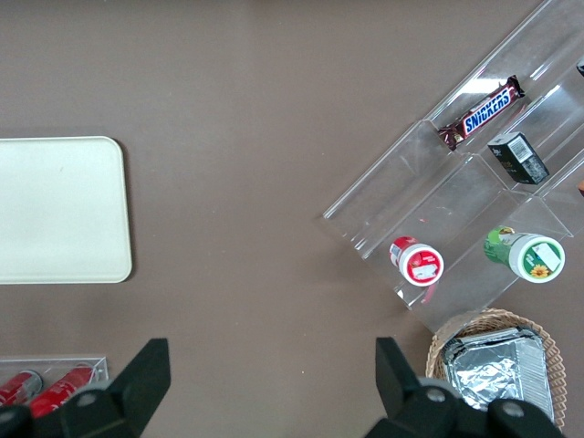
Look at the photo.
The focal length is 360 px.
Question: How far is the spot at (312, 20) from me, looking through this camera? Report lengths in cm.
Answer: 57.6 cm

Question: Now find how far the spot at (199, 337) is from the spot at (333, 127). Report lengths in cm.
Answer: 44.3 cm

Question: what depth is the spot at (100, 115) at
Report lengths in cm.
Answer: 61.0 cm

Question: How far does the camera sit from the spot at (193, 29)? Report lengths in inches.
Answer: 23.0 in

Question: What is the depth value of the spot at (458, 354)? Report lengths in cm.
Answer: 55.4 cm

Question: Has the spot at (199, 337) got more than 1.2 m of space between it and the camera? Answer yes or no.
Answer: no

